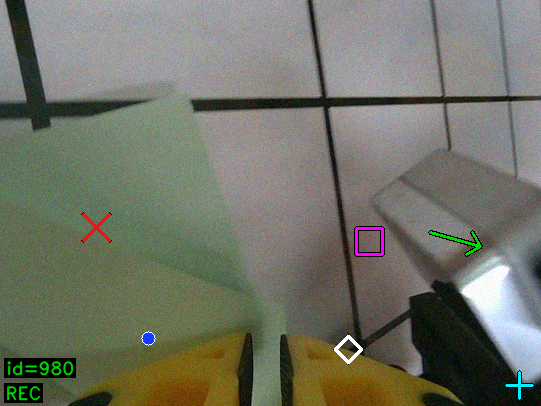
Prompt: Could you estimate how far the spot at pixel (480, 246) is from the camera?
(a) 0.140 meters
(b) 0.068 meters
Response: (b)

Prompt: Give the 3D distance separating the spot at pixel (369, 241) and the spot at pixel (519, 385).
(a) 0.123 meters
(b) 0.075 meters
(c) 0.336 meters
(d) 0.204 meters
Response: (b)

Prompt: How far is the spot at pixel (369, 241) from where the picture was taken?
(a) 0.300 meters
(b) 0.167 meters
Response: (b)

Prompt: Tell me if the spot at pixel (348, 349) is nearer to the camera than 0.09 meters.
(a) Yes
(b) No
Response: (b)

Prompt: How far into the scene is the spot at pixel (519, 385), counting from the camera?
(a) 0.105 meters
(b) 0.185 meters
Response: (a)

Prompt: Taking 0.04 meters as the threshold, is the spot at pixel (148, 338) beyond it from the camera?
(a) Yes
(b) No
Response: (a)

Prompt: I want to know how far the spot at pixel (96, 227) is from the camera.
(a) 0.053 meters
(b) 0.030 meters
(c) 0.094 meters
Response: (c)

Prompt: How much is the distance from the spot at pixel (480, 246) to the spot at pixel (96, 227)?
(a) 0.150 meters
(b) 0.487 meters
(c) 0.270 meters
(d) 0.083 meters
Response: (d)

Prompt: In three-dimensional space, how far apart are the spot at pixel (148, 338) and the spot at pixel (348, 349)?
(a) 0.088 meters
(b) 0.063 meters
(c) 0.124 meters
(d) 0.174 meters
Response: (a)

